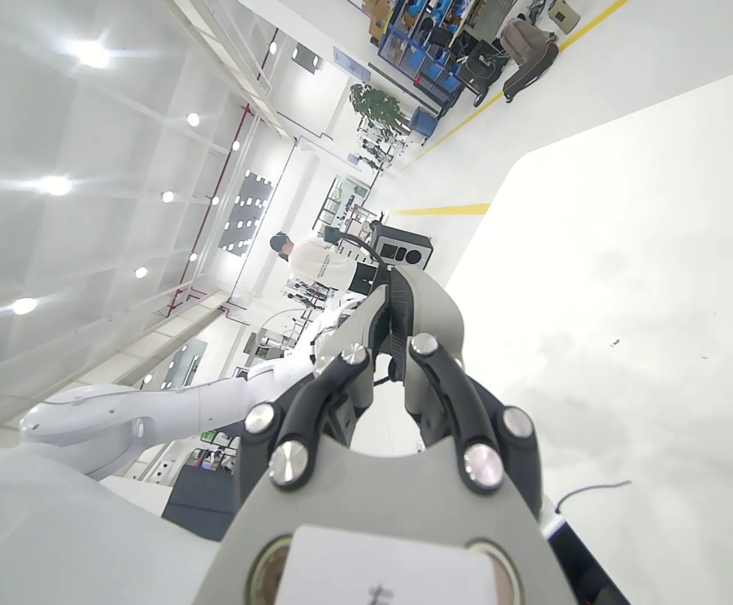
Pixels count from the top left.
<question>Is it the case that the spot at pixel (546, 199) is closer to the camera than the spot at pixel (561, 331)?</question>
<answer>No.</answer>
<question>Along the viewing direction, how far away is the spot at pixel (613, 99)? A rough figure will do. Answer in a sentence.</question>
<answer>It's about 1382 millimetres away.</answer>
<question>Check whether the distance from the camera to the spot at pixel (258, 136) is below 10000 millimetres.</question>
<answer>Yes.</answer>
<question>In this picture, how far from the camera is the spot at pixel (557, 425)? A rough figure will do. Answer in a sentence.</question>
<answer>The camera is 340 millimetres from the spot at pixel (557, 425).</answer>
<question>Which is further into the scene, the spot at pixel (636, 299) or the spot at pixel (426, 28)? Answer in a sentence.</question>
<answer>The spot at pixel (426, 28) sits farther back.</answer>
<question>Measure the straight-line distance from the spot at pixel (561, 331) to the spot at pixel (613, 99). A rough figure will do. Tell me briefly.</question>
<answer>About 1740 millimetres.</answer>
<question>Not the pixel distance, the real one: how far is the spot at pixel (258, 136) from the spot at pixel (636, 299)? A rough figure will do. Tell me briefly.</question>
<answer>7993 millimetres or so.</answer>
